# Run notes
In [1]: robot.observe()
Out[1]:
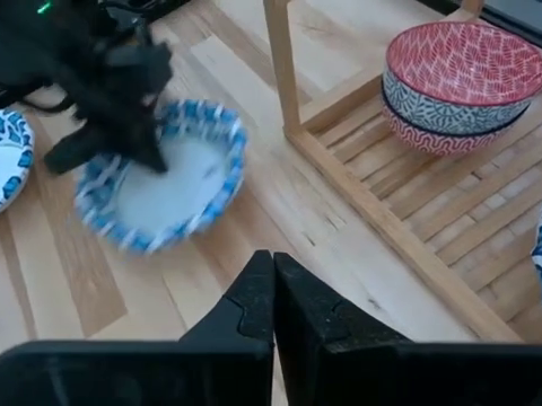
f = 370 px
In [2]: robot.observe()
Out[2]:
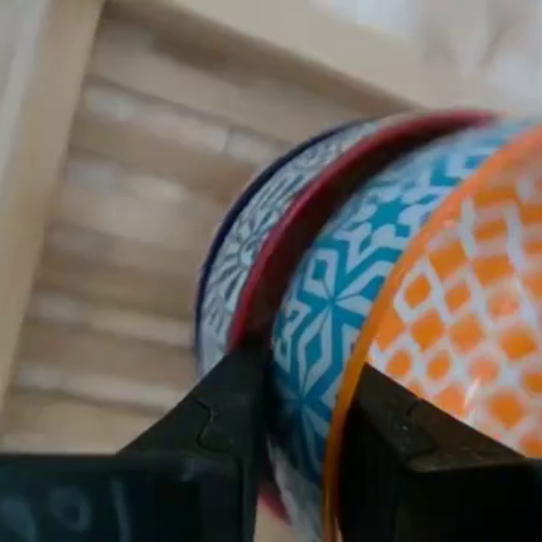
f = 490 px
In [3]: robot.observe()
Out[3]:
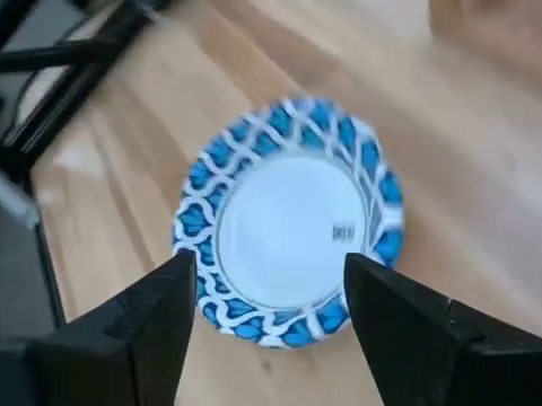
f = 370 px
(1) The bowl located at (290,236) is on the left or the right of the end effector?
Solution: right
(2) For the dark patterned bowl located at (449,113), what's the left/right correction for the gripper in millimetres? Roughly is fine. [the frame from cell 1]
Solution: 150 right
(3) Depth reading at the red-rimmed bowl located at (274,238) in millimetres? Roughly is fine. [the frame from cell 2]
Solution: 98
